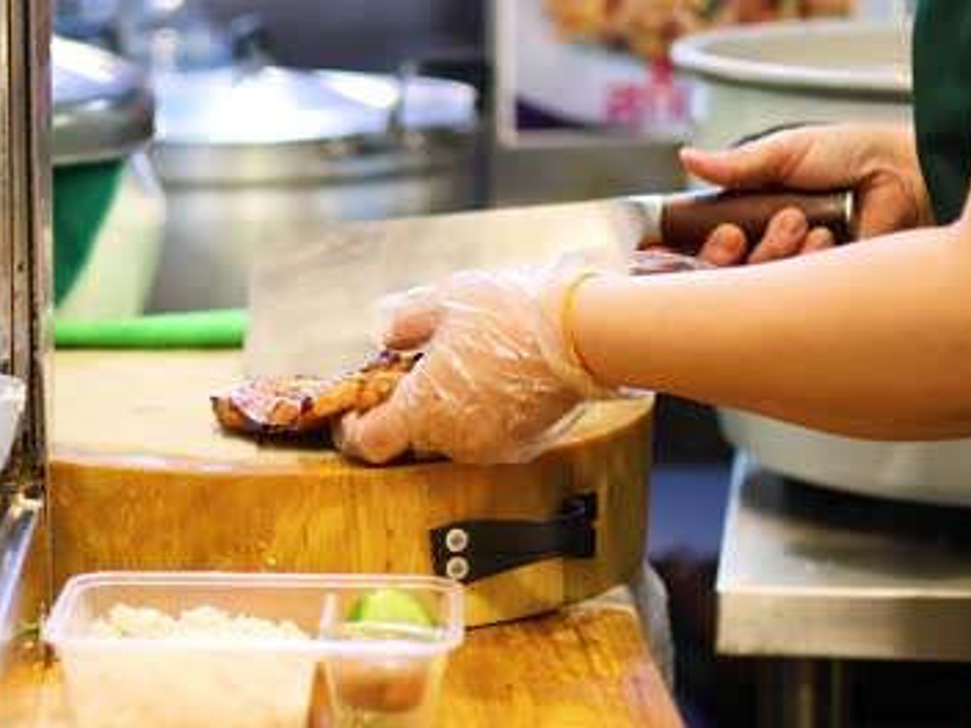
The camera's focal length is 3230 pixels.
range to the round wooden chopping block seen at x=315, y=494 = 1.77 m
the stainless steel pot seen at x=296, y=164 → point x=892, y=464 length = 0.62 m
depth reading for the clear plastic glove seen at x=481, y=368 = 1.75 m
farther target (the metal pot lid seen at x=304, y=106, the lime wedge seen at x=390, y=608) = the metal pot lid
